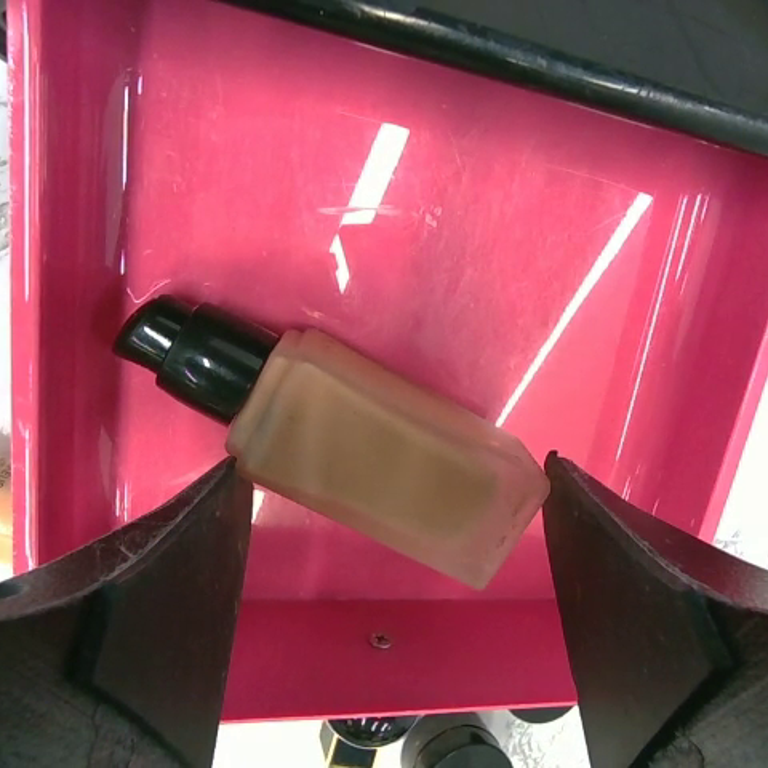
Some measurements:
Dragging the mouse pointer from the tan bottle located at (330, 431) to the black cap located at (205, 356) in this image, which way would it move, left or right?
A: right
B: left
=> B
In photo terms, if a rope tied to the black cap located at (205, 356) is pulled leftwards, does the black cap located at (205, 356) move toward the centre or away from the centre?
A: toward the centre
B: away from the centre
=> B
